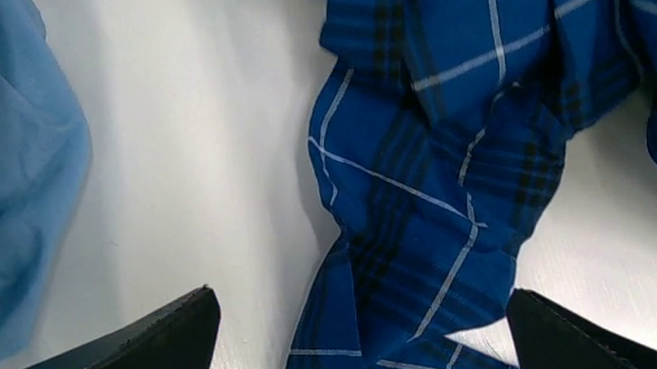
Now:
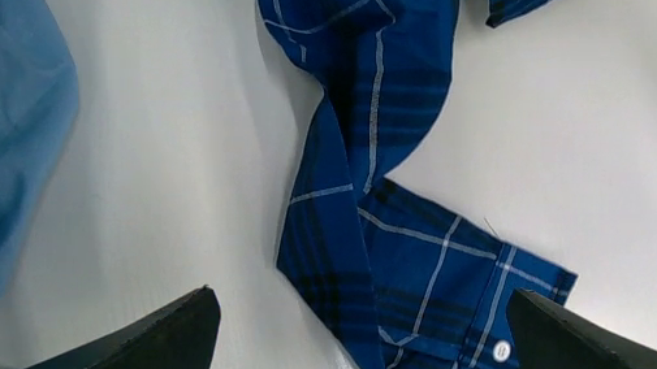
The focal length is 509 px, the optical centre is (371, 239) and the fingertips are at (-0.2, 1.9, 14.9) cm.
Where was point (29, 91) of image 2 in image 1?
[43, 148]
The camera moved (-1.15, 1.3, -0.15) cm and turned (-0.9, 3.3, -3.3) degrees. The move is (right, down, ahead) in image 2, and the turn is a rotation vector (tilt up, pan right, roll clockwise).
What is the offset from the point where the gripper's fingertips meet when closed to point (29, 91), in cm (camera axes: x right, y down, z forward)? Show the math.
In image 1: (43, 148)
Lens distortion: small
With the camera's turn undone = (43, 148) rotated by (0.9, -3.3, 3.3) degrees = (5, 115)
Parallax in x = 5 - 29 = -24 px
Pixels from centre = 5 - 371 = -366 px
Depth = (focal length * move right - pixels from centre * move ahead) / parallax = (509 * (-1.15) - (-366) * (-0.15)) / (-24) = (-585.35 - 54.9) / (-24) = -640.25 / (-24) = 26.7 cm
Right of the camera: about -18.2 cm
Down from the camera: about -7.9 cm
Offset = (right, down, depth) - fingertips = (-18.2, -7.9, 26.7) - (-0.2, 1.9, 14.9) = (-18.0, -9.8, 11.8) cm
Between the fingers? no
